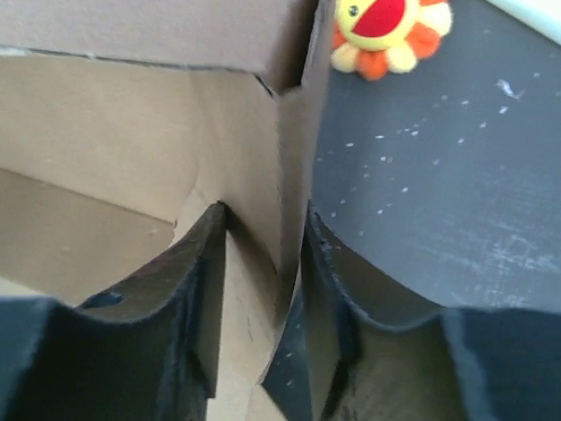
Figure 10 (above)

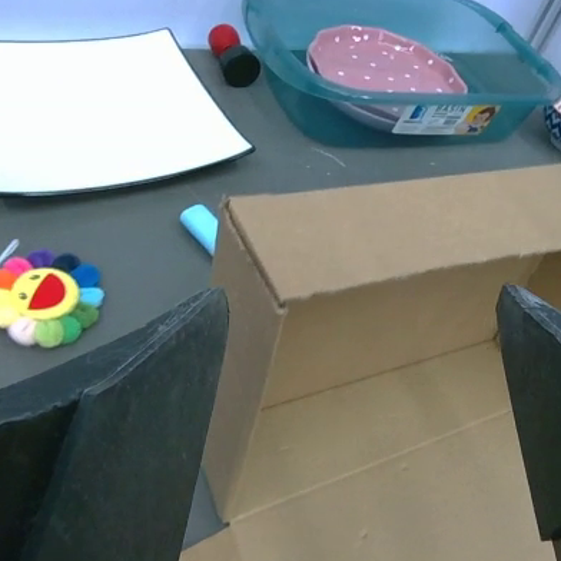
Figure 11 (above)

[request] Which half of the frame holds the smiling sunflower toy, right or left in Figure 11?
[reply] Left
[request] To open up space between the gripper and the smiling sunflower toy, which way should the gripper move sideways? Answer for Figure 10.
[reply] Left
